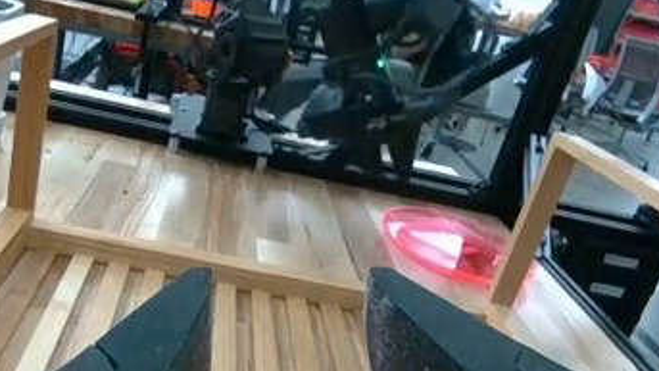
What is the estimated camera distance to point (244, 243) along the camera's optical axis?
1.838 feet

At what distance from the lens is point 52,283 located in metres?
0.411

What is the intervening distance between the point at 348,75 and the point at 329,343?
30.3cm

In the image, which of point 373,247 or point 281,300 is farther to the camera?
point 373,247

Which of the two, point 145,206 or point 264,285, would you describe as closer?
point 264,285

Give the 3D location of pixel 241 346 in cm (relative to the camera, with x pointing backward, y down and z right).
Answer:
(-40.7, 10.7, -5.9)

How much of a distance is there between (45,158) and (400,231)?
383mm

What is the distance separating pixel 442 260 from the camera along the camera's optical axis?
643 millimetres

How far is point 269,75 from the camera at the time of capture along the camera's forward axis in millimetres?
743

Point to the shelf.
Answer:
[256, 339]

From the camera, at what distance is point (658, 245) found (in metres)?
0.897

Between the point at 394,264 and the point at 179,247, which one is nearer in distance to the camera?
the point at 179,247

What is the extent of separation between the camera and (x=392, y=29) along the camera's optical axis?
0.621 meters

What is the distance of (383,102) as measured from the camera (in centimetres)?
65.8

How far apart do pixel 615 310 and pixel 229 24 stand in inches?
25.91

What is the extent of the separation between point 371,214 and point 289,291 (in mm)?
252

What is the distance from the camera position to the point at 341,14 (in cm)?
62.8

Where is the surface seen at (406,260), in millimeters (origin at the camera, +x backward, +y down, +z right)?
(-624, 73, 72)
